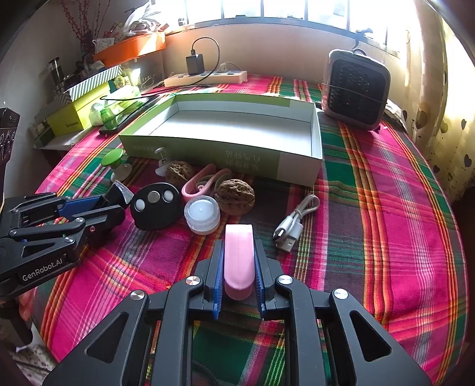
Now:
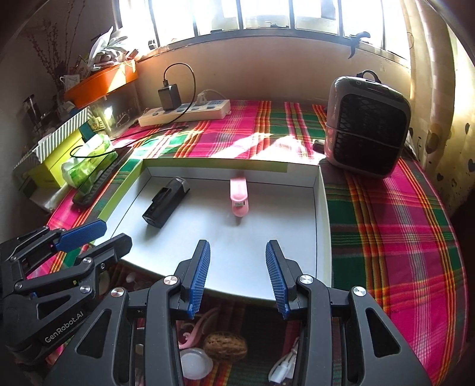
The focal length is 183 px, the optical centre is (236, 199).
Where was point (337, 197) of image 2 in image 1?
[329, 131]
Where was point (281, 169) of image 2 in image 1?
[285, 104]
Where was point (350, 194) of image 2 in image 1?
[341, 132]
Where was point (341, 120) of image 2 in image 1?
[332, 77]
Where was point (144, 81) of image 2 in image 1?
[170, 52]
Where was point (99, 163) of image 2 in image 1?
[127, 107]
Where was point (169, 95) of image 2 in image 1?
[196, 62]
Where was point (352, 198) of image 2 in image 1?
[342, 134]
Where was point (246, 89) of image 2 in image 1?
[261, 66]
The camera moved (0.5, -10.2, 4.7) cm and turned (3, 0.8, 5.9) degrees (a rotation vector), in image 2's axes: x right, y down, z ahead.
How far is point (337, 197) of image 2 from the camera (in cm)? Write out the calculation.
In image 1: (329, 131)
Lens distortion: too large to triangulate
Depth by eye ≈ 20.2 cm
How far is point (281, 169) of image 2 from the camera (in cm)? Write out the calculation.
In image 1: (285, 104)
Lens distortion: too large to triangulate
Depth by eye ≈ 20.4 cm
